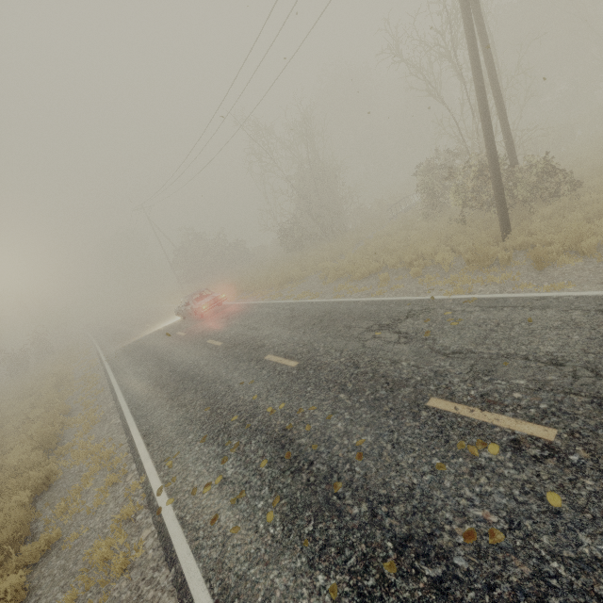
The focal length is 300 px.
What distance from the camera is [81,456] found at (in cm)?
813

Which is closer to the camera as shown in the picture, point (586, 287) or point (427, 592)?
point (427, 592)

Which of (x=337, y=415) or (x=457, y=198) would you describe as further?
(x=457, y=198)

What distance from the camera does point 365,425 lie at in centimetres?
463

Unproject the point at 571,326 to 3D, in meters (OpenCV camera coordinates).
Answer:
(4.30, 0.40, 4.80)

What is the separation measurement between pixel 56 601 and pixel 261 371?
4.97 meters

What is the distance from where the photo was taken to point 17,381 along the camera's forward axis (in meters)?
26.3

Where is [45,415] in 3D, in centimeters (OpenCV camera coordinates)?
(-1029, 457, 1212)

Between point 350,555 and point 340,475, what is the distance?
949 mm

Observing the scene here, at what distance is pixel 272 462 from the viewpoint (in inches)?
188

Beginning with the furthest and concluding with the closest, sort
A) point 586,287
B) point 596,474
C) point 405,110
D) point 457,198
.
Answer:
point 405,110 → point 457,198 → point 586,287 → point 596,474

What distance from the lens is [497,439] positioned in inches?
140

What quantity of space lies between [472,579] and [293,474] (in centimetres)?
241

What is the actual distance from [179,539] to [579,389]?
567 cm

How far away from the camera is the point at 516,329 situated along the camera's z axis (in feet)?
17.3

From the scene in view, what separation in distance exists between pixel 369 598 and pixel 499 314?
5.18 metres

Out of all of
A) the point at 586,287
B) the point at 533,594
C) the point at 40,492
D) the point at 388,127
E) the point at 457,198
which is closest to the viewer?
the point at 533,594

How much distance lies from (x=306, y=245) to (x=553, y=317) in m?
24.1

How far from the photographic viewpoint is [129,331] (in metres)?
25.4

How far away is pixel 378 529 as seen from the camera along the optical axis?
322 centimetres

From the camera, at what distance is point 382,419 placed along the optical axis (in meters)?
4.58

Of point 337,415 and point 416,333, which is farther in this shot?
point 416,333
